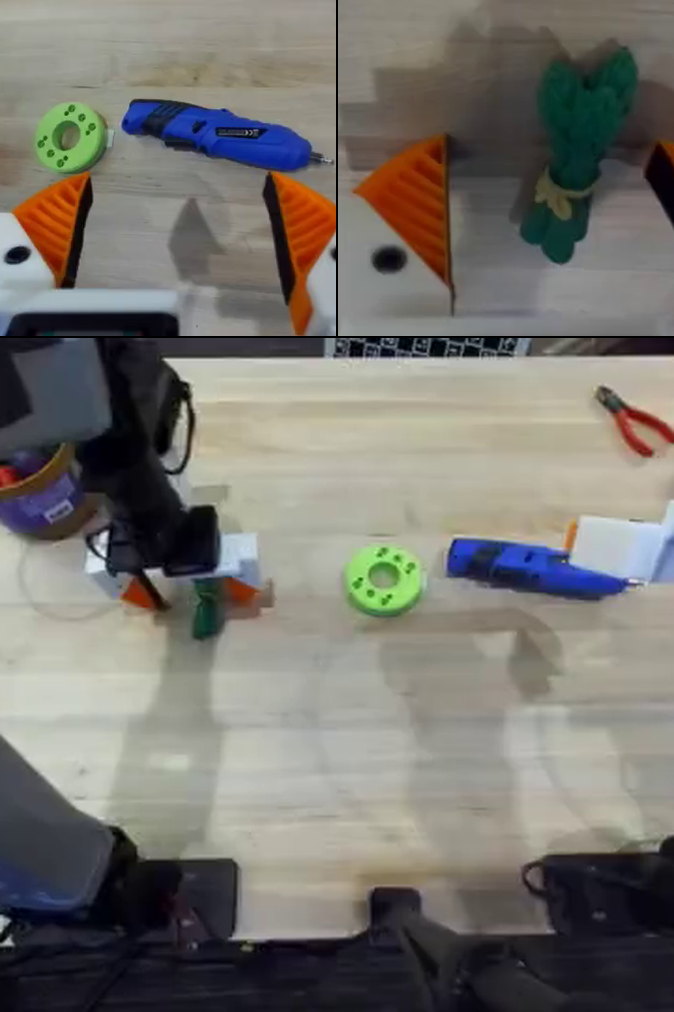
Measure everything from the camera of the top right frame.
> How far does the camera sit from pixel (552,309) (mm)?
263 millimeters
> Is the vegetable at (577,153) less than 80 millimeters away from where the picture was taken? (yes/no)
no
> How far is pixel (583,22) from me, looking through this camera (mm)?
165 millimeters
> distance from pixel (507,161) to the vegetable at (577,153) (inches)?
1.3 inches
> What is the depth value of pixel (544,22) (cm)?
16.3 centimeters
